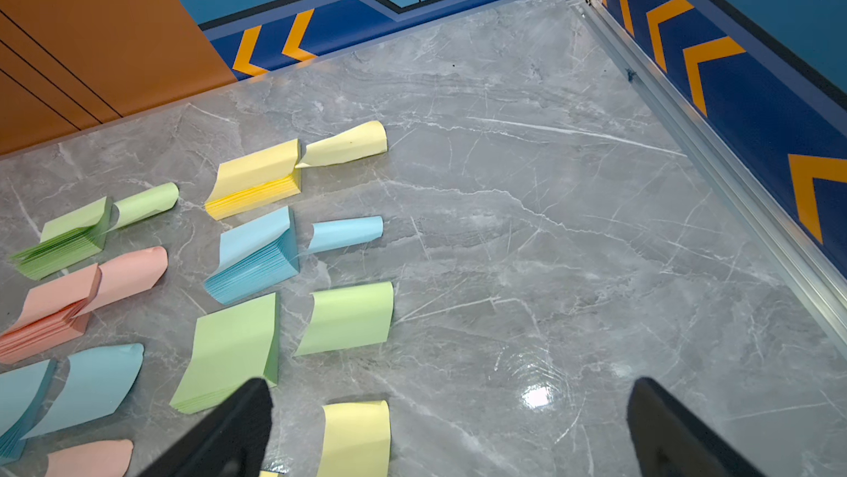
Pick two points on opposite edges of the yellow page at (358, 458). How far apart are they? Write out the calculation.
Real size ≈ 5.2 cm
Endpoints: (322, 452), (388, 464)
Size in the image = √((388 - 322)² + (464 - 452)²) = 67 px
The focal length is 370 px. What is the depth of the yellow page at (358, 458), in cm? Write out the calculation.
Distance from the camera = focal length × real size / size in the image = 370 × 5.2 / 67 = 28.7 cm
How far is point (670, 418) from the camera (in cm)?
7.8
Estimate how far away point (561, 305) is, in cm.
30.9
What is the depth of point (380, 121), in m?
0.471
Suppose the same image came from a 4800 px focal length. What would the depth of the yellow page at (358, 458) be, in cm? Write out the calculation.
Distance from the camera = focal length × real size / size in the image = 4800 × 5.2 / 67 = 372.5 cm
